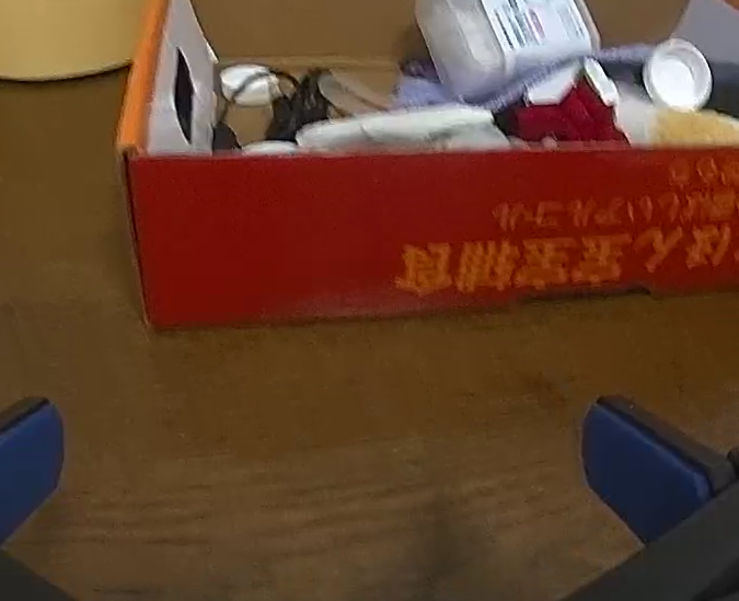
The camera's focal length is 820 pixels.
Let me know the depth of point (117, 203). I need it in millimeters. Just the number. 341
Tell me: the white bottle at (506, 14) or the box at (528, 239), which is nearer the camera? box
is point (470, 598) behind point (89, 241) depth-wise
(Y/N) N
